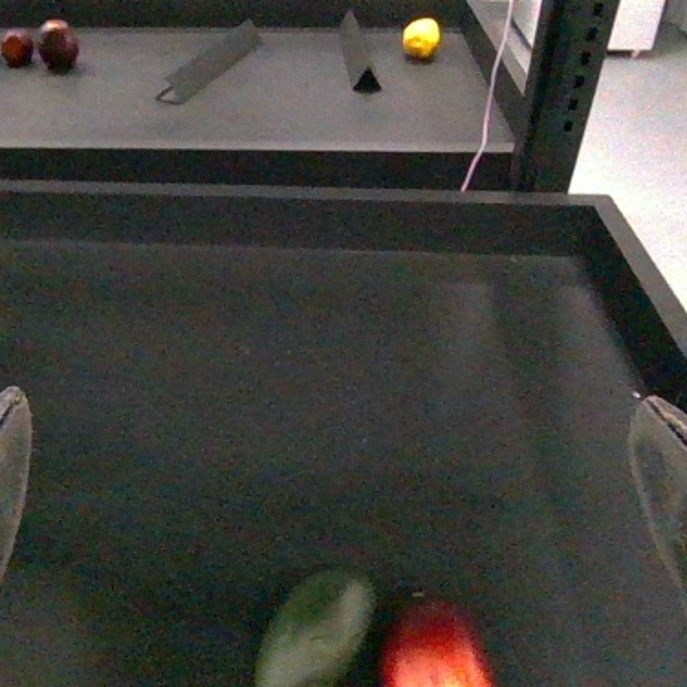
Side offset from my fingertips to the blurred red fruit (cm)? Digits only. Count right as positive. -> 8.6
How far off are the gripper fingertips from the avocado (cm)? Digits only. -> 39.5
What is the forward (approach-axis) distance from the jaw tips to the blurred red fruit (cm)? Digits only. -> 17.3
